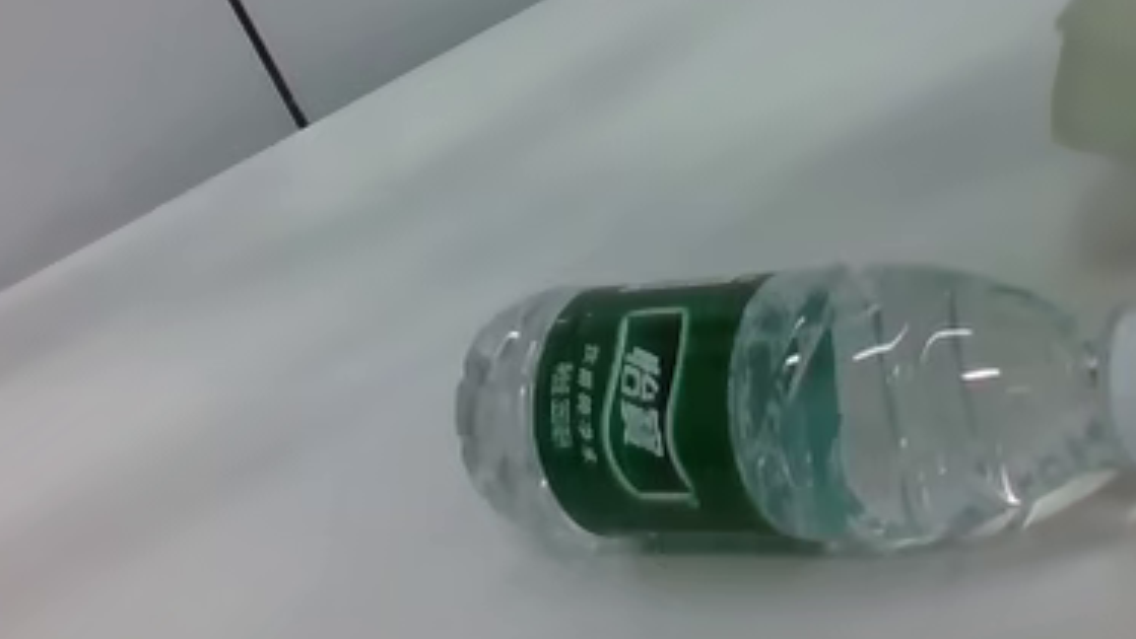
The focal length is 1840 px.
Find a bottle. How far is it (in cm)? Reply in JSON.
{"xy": [884, 409], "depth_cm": 37.9}
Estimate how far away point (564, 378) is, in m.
0.412
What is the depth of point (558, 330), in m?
0.423
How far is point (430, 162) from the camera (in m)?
0.732
